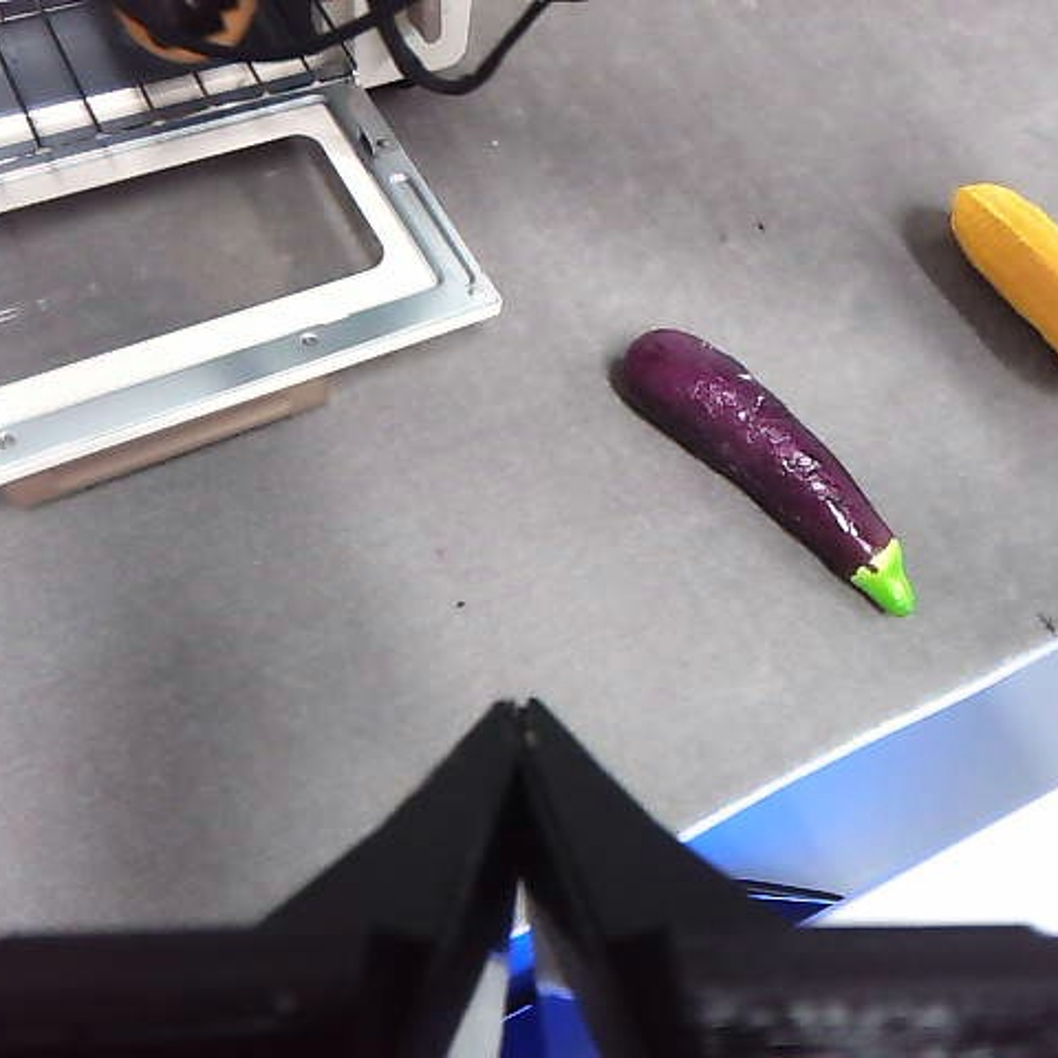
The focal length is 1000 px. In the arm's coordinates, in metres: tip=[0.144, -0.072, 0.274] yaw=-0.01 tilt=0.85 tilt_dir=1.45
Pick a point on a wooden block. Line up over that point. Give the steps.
Wooden block: at (100, 468)
Going straight down, the gripper lands at: (427, 959)
Error right in the image ≈ -0.144 m
Error up in the image ≈ 0.186 m
Image right, in the arm's axes = (cos(yaw), sin(yaw)) = (cos(-0.01), sin(-0.01)) = (1.000, -0.010)
Image up, in the arm's axes = (-sin(yaw), cos(yaw)) = (0.010, 1.000)
Move = error right · image right + error up · image up = -0.144 · (1.000, -0.010) + 0.186 · (0.010, 1.000) = (-0.142, 0.187) m
Goal = tip + move = (0.144, -0.072) + (-0.142, 0.187) = (0.002, 0.115) m
Distance to move = √((-0.142)² + 0.187²) = 0.235 m
Lined up to begin with (within 0.02 m)? 0.235 ≥ 0.02, so no
